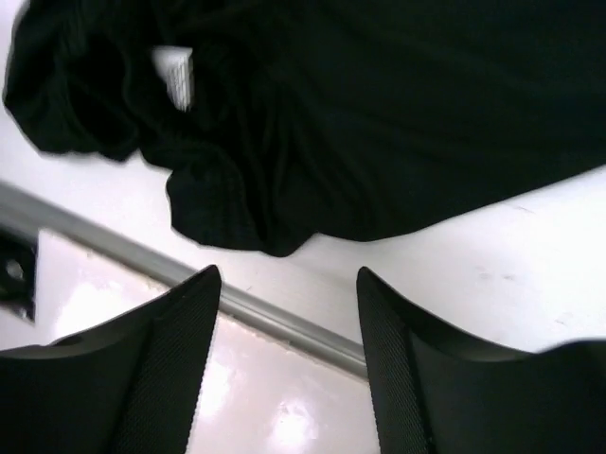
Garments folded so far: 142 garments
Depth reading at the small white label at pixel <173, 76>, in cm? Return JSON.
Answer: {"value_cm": 27.0}
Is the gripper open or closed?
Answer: Open
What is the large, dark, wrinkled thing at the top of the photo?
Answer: It looks like a piece of clothing or cloth.
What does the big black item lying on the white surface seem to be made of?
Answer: It seems to be made of soft fabric.
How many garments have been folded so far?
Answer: So far, 142 garments have been folded.
